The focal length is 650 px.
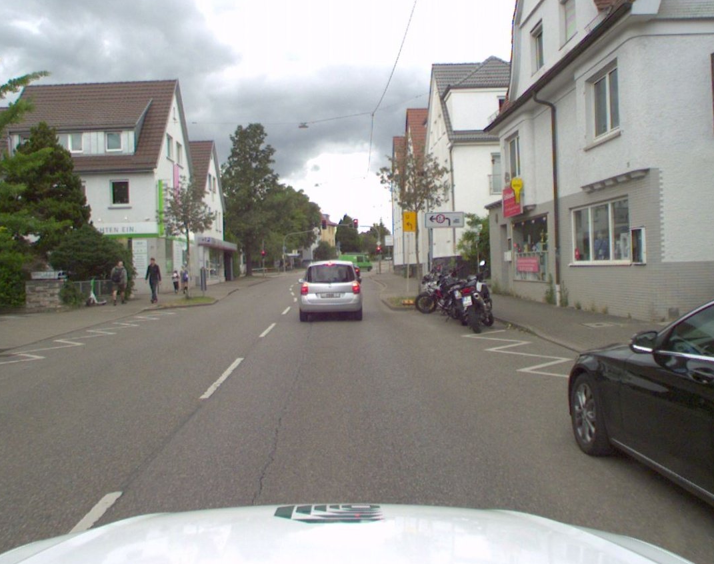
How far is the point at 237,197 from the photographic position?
232ft

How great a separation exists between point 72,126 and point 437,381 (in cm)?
3214

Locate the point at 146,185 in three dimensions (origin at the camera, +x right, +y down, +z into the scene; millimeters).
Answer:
(-11459, -5172, 34088)

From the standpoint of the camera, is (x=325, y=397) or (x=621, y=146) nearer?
(x=325, y=397)

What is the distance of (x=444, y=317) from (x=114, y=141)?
24.4 m

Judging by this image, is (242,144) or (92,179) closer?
(92,179)

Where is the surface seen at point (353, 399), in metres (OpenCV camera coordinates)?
(-0.07, 1.28, 7.24)

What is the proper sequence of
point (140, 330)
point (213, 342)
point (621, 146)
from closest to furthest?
point (213, 342), point (621, 146), point (140, 330)

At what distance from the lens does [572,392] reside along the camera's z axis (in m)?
5.58

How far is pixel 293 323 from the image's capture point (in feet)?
53.9

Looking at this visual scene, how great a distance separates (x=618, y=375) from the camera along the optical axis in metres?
4.61

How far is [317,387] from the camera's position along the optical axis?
7869 millimetres

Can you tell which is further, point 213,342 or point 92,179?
point 92,179

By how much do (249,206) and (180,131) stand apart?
35518mm

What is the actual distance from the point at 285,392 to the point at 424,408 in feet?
5.68

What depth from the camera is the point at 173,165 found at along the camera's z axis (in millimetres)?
38157

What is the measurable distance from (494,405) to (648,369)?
2789mm

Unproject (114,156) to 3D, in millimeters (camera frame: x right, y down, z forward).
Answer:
(-13258, -6757, 34148)

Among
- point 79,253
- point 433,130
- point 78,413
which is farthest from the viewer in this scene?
point 433,130

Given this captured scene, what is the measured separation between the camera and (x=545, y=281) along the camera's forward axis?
20.1m

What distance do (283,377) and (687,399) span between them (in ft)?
18.3

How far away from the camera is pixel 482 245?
30711 mm

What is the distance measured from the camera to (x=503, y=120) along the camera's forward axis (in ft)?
72.2
